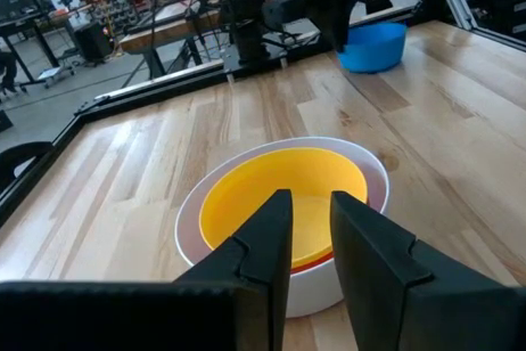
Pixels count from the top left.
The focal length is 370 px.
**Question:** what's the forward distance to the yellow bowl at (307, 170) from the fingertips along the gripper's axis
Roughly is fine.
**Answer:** 19 centimetres

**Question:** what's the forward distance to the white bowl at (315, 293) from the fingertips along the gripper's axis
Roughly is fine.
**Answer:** 9 centimetres

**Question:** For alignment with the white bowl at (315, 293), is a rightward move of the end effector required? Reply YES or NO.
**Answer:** YES

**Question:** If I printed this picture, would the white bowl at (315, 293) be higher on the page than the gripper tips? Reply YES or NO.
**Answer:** NO

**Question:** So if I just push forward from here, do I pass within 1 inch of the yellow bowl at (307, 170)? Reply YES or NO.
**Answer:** NO

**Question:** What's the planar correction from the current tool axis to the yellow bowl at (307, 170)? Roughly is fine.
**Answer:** right: 1 centimetre; down: 6 centimetres

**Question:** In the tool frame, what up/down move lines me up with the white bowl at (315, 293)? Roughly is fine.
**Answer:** down: 11 centimetres

